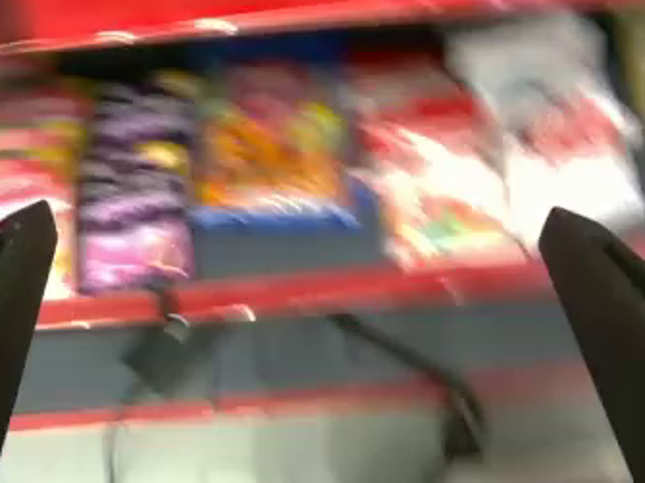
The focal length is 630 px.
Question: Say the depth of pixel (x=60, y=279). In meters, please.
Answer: 0.612

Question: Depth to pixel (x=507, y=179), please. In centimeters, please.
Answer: 66.9

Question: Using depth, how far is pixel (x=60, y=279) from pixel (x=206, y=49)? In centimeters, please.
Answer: 30.4

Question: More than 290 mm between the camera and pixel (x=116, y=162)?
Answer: yes

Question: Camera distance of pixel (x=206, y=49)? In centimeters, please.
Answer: 70.7

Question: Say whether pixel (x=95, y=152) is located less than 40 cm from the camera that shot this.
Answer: no

